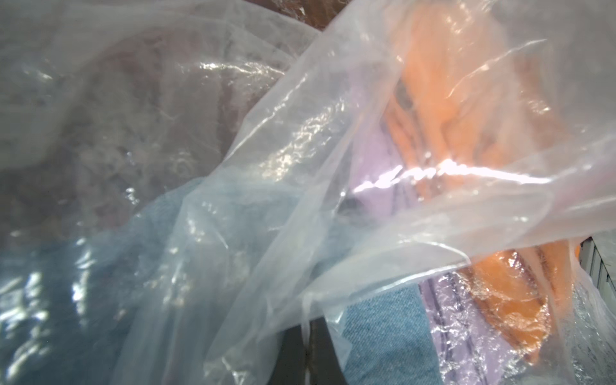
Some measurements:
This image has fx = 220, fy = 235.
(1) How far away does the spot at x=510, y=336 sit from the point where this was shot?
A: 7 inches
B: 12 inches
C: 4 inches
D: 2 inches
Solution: A
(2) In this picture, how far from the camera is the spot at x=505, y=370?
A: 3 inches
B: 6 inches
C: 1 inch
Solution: B
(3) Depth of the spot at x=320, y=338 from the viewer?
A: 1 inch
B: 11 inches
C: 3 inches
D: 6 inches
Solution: C
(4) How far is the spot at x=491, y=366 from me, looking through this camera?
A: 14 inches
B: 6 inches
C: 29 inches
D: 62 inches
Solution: B
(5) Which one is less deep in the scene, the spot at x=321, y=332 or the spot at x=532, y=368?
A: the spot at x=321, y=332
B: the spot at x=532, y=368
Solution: A
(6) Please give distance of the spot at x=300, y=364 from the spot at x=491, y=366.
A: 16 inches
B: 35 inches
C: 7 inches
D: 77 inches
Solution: C
